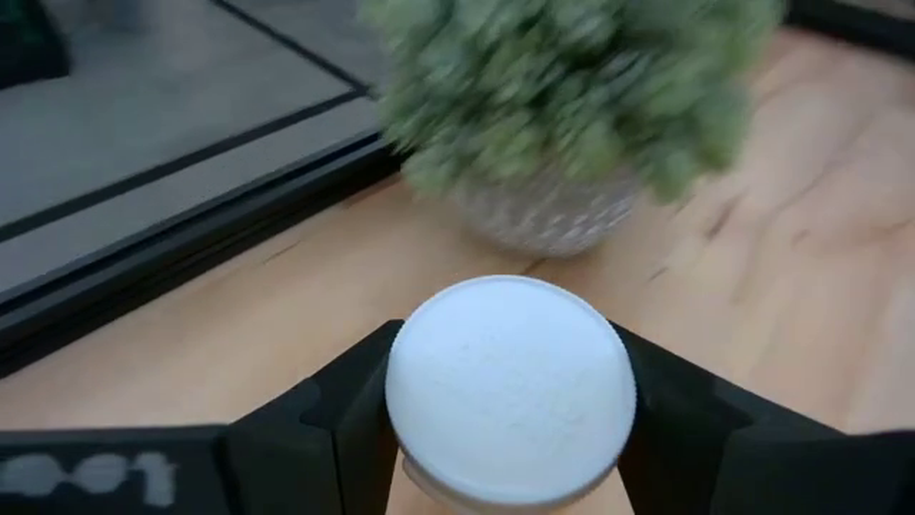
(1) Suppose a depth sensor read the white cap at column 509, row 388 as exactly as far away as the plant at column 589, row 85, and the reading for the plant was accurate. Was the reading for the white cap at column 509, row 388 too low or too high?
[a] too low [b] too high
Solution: [b] too high
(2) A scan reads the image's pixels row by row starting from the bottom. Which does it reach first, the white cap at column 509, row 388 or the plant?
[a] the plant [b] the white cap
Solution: [b] the white cap
